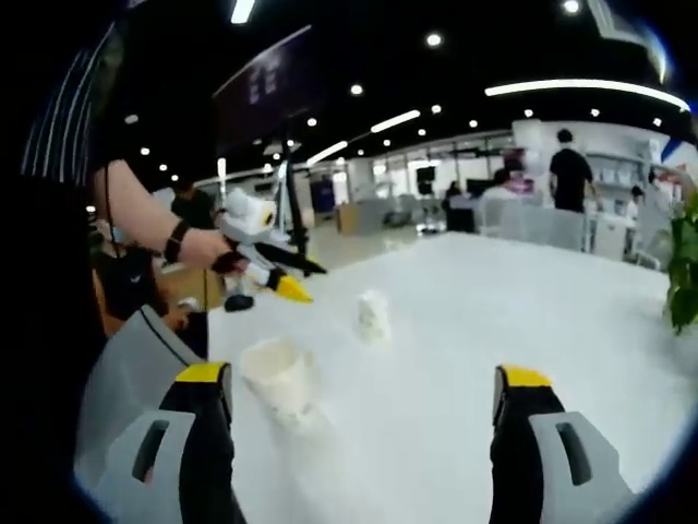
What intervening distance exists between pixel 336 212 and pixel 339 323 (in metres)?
4.93

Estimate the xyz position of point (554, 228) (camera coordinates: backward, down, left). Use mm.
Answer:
(-754, -163, -861)

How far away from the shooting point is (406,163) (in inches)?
189.84

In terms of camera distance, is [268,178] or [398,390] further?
[268,178]

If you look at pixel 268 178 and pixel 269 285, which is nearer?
pixel 269 285

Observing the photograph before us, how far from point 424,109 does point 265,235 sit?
459.3cm

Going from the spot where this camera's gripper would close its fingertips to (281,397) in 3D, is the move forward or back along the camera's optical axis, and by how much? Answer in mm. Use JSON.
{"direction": "forward", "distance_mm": 67}

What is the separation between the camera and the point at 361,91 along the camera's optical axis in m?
2.73

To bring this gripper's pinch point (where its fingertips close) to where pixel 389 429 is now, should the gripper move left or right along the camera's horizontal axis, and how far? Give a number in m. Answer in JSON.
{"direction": "right", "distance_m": 0.022}

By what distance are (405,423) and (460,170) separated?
18.115 feet

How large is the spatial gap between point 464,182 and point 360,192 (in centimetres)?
243.4

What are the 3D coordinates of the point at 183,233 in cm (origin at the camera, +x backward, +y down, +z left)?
(-27.4, -4.9, 27.0)

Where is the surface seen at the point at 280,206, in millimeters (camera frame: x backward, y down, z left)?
(-677, -183, 252)

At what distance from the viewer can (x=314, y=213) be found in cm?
535.9

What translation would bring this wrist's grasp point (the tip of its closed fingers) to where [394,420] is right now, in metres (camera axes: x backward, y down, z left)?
(-0.103, 0.131, -0.028)

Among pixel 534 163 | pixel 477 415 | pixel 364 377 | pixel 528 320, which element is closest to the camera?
pixel 477 415

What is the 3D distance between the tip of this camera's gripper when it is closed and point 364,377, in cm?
21.6

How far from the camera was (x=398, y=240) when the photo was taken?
454.4 cm

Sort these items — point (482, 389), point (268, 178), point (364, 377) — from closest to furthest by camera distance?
point (482, 389), point (364, 377), point (268, 178)

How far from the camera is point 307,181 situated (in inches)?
202.83

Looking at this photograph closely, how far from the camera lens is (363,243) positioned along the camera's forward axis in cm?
457.9

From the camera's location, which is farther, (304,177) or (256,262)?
(304,177)

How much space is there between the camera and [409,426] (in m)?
0.22

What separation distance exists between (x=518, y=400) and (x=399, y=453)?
7.71 inches

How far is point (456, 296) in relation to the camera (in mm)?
516

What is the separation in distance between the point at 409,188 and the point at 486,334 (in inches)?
198.43

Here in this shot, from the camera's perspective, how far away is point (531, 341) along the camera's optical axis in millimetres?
305
